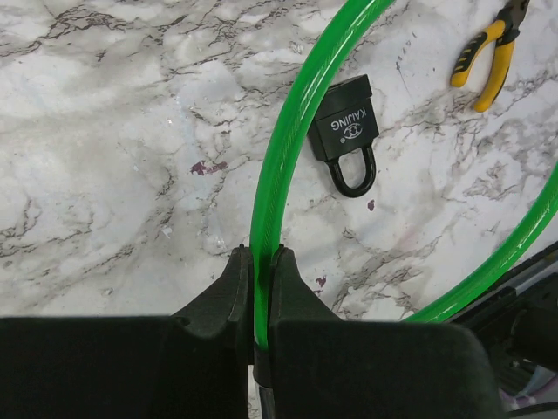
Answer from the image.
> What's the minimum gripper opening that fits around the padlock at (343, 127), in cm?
The padlock at (343, 127) has a width of 5.4 cm.
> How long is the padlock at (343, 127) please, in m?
The longest visible dimension of the padlock at (343, 127) is 0.086 m.
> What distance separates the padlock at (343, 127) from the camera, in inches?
Looking through the camera, the padlock at (343, 127) is about 9.7 in away.
